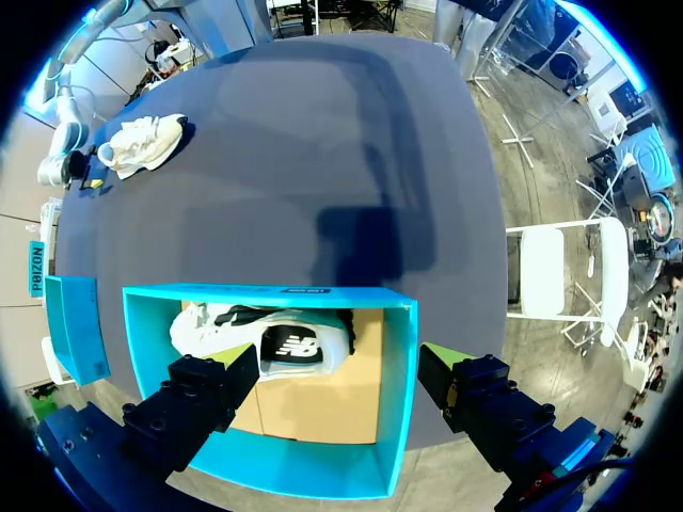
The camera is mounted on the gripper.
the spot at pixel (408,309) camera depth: 196 millimeters.
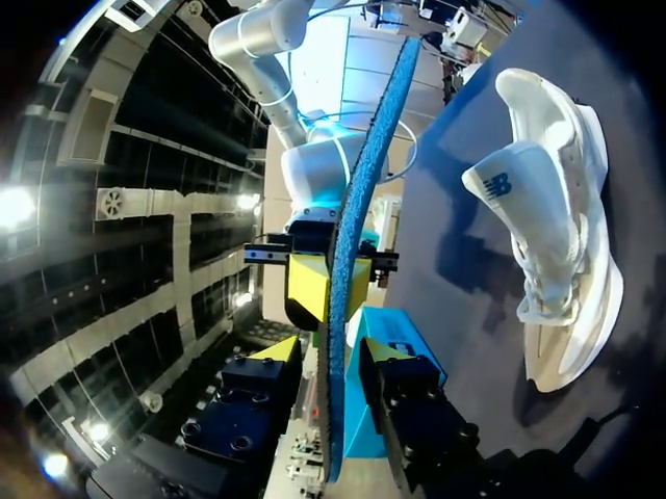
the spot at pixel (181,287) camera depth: 4226 millimeters.
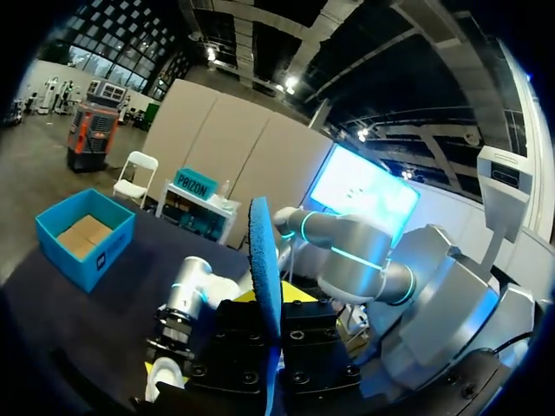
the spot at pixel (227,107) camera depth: 1935 millimeters.
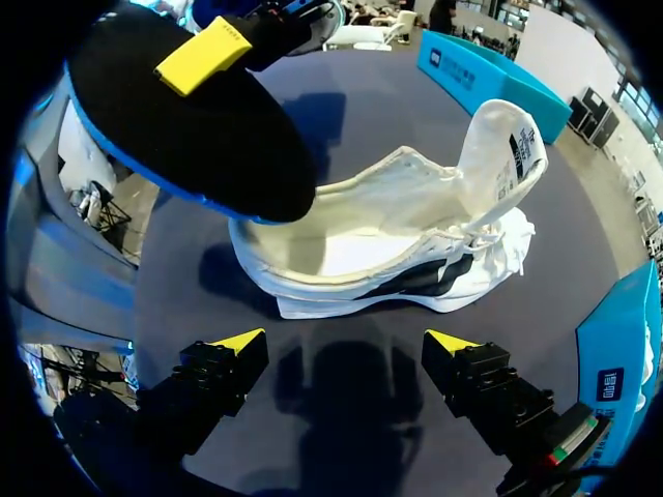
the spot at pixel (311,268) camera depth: 196 millimeters.
